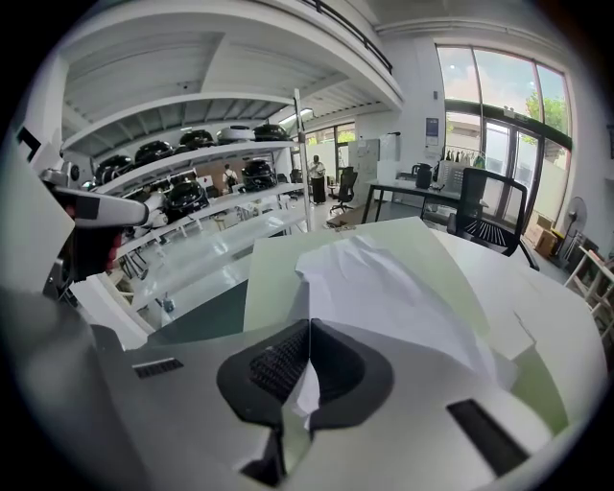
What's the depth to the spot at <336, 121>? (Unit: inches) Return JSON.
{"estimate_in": 165.2}
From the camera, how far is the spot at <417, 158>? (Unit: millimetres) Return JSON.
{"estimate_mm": 3103}
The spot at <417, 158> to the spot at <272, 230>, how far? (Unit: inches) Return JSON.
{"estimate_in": 169.6}
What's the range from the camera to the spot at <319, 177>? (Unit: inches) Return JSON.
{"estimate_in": 184.0}
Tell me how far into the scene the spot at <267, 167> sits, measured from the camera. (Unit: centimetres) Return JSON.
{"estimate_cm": 142.4}
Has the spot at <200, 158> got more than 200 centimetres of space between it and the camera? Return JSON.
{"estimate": false}
